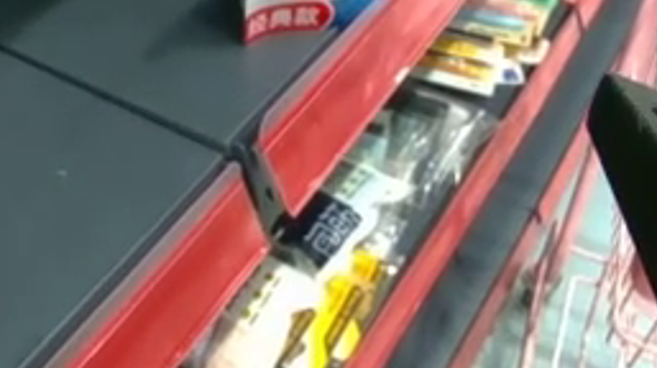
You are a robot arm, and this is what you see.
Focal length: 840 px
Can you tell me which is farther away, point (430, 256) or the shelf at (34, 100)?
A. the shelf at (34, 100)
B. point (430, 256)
B.
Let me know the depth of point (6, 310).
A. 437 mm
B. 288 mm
B.
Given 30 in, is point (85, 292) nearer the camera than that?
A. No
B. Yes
B.
